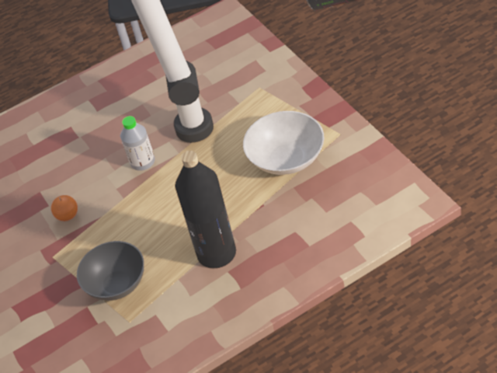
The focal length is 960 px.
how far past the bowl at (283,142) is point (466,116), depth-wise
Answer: Compared with the bowl at (283,142), point (466,116) is farther from the lens by 1.13 metres.
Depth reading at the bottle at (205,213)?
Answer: The bottle at (205,213) has a depth from the camera of 1.92 metres.
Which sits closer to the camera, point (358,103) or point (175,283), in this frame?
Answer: In the comparison between point (358,103) and point (175,283), the closer to the camera is point (175,283).
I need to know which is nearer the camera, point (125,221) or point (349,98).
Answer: Comparing how far point (125,221) and point (349,98) are from the camera, the nearer is point (125,221).
